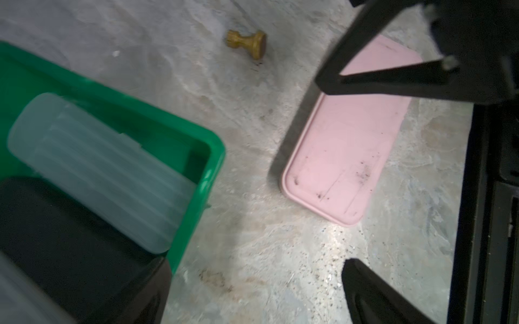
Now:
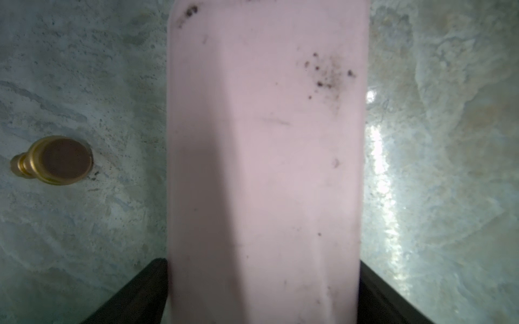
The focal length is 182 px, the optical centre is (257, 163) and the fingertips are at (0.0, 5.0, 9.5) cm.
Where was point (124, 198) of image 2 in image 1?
[271, 82]
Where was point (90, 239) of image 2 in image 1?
[239, 93]
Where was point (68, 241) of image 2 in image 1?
[223, 87]
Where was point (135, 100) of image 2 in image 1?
[299, 43]
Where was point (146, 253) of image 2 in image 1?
[270, 113]
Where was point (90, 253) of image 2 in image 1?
[235, 99]
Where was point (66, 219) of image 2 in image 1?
[228, 76]
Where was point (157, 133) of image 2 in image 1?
[304, 63]
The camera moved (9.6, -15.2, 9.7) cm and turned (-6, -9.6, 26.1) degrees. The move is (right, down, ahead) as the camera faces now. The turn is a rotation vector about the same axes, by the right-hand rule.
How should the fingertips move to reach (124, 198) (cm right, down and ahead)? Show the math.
Same point in image 1: (271, 82)
Lens distortion: small
Without the rotation = (271, 82) rotated by (6, 9.6, -26.1) degrees = (258, 53)
Parallax in y = 53 - 198 = -145 px
Pixels from centre = 53 - 163 = -110 px
Depth = (focal length × move down - pixels from centre × move ahead) / parallax = (182 × (-15.2) - (-110) × 9.7) / (-145) = (-2766.4 - (-1067)) / (-145) = -1699.4 / (-145) = 11.7 cm
Right of the camera = (x - centre x) × depth / focal length = (124 - 257) × 11.7 / 182 = -8.5 cm
Down from the camera = (y - centre y) × depth / focal length = (198 - 163) × 11.7 / 182 = 2.2 cm
Offset = (right, down, depth) - fingertips = (-8.5, 2.2, 11.7) - (0.0, 5.0, 9.5) = (-8.5, -2.8, 2.2) cm
Would the fingertips close on that exact spot? no
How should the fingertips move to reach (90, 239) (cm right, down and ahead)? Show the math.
Same point in image 1: (239, 93)
Lens distortion: small
Without the rotation = (239, 93) rotated by (6, 9.6, -26.1) degrees = (234, 81)
Parallax in y = 81 - 239 = -158 px
Pixels from centre = 81 - 163 = -82 px
Depth = (focal length × move down - pixels from centre × move ahead) / parallax = (182 × (-15.2) - (-82) × 9.7) / (-158) = (-2766.4 - (-795.4)) / (-158) = -1971 / (-158) = 12.5 cm
Right of the camera ≈ -11.5 cm
Down from the camera ≈ 5.0 cm
Offset = (right, down, depth) - fingertips = (-11.5, 5.0, 12.5) - (0.0, 5.0, 9.5) = (-11.5, 0.0, 3.0) cm
Would the fingertips close on that exact spot? no
